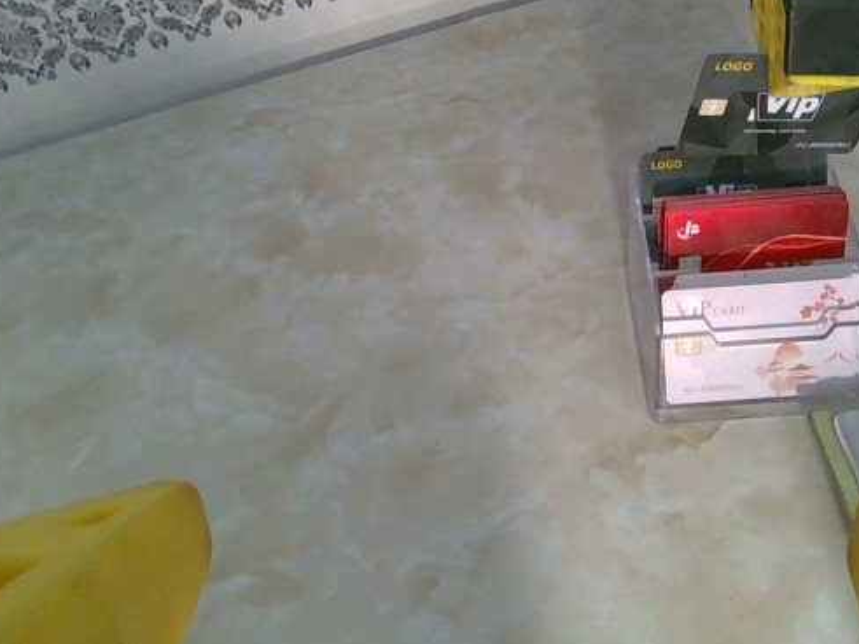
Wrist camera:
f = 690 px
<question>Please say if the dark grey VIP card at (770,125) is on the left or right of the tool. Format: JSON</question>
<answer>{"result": "right"}</answer>
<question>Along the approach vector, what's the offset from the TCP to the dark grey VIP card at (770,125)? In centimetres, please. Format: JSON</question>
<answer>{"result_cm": 24.0}</answer>
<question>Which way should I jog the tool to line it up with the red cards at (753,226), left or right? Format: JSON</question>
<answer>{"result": "right"}</answer>
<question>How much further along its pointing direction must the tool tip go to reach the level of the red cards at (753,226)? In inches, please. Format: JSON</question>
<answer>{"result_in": 9.3}</answer>
